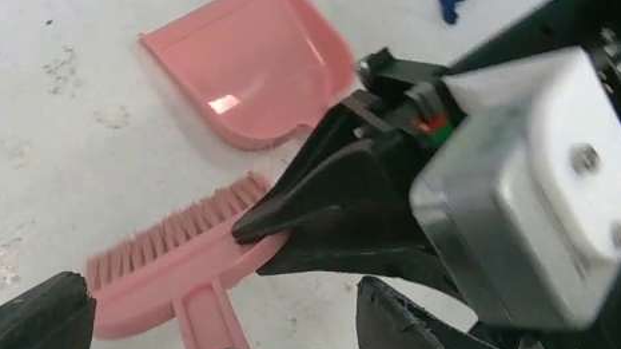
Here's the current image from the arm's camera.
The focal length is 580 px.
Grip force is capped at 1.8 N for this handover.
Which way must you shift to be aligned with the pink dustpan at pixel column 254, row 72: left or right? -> right
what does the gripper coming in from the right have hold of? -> It's gripping a pink brush by the end of its head.
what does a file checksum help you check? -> It helps you check whether a file was changed or corrupted.
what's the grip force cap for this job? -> 1.8 N
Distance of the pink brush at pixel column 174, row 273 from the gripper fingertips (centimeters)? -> around 12.1cm
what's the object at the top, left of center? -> a pink dustpan
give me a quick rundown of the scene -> A pink dustpan and a matching pink brush are over a pale, speckled surface. A black gripper with a white and grey body reaches in from the right and has hold of the brush. Dark fingertips show at the bottom edge, and there's a bit of something blue near the top.
